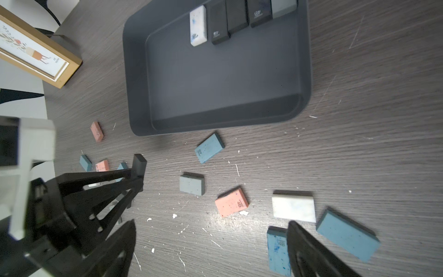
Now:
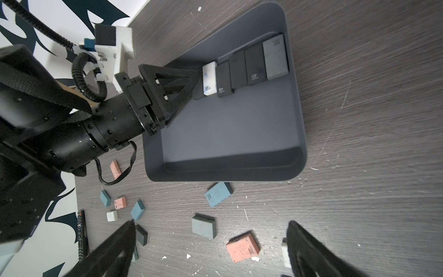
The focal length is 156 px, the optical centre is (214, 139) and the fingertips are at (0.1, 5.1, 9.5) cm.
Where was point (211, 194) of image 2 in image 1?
[202, 150]
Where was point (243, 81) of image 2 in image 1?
[243, 21]
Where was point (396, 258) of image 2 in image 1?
[385, 201]
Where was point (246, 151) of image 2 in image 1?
[242, 102]
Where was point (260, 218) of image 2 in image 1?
[252, 172]
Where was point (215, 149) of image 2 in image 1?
[208, 102]
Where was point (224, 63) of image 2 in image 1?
[219, 3]
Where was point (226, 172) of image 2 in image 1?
[219, 125]
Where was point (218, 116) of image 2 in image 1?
[212, 65]
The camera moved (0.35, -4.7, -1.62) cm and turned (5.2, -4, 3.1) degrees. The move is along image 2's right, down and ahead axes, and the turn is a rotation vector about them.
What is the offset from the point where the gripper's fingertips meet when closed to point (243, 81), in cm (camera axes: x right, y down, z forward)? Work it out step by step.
Match in image 1: (243, 21)
Lens distortion: small
Corrected for the turn = (243, 21) rotated by (-5.2, 4, -3.1) degrees = (246, 39)
Parallax in y = 39 - 81 = -42 px
Pixels from centre = 39 - 139 = -100 px
Depth = (focal length * move down - pixels from centre * move ahead) / parallax = (156 * (-4.7) - (-100) * (-1.62)) / (-42) = (-733.2 - 162) / (-42) = -895.2 / (-42) = 21.3 cm
Right of the camera ≈ 4.1 cm
Down from the camera ≈ -7.4 cm
Offset = (right, down, depth) - fingertips = (4.1, -7.4, 21.3) - (0.1, 5.1, 9.5) = (4.0, -12.5, 11.8) cm
If I closed now, would that point be between the fingertips? no
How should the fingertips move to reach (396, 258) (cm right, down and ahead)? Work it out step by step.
Match in image 1: (385, 201)
Lens distortion: small, but non-square pixels can throw off triangulation
Estimated depth ≈ 14.7 cm
Right of the camera ≈ 17.3 cm
Down from the camera ≈ 10.5 cm
Offset = (right, down, depth) - fingertips = (17.3, 10.5, 14.7) - (0.1, 5.1, 9.5) = (17.2, 5.4, 5.2) cm
If I closed now, would that point be between the fingertips? no
